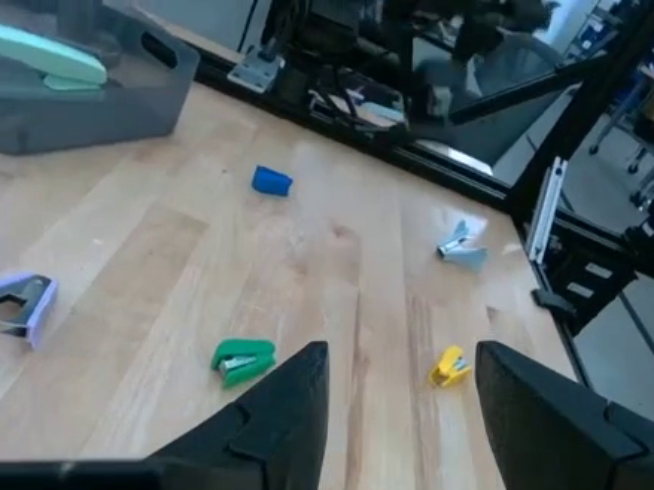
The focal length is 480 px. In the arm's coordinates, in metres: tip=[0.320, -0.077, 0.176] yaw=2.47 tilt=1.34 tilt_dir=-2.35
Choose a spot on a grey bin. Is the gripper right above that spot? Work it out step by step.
Grey bin: at (23, 118)
Where the gripper would land: below the picture
Error right in the picture ≈ -0.227 m
Error up in the picture ≈ 0.283 m
Picture right, in the arm's axes = (cos(yaw), sin(yaw)) = (cos(2.47), sin(2.47)) = (-0.783, 0.622)
Picture up, in the arm's axes = (-sin(yaw), cos(yaw)) = (-0.622, -0.783)
Move = error right * picture right + error up * picture up = -0.227 * (-0.783, 0.622) + 0.283 * (-0.622, -0.783) = (0.002, -0.363) m
New position = tip + move = (0.320, -0.077) + (0.002, -0.363) = (0.322, -0.440) m
Distance to move = sqrt(0.002^2 + (-0.363)^2) = 0.363 m
Lined up (within 0.02 m)? 0.363 >= 0.02, so no
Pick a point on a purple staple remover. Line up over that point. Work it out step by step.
Purple staple remover: at (27, 289)
Where the gripper would land: below the picture
Error right in the picture ≈ -0.148 m
Error up in the picture ≈ 0.143 m
Picture right, in the arm's axes = (cos(yaw), sin(yaw)) = (cos(2.47), sin(2.47)) = (-0.783, 0.622)
Picture up, in the arm's axes = (-sin(yaw), cos(yaw)) = (-0.622, -0.783)
Move = error right * picture right + error up * picture up = -0.148 * (-0.783, 0.622) + 0.143 * (-0.622, -0.783) = (0.027, -0.204) m
New position = tip + move = (0.320, -0.077) + (0.027, -0.204) = (0.347, -0.281) m
Distance to move = sqrt(0.027^2 + (-0.204)^2) = 0.206 m
Lined up before moving (within 0.02 m)? 0.206 >= 0.02, so no
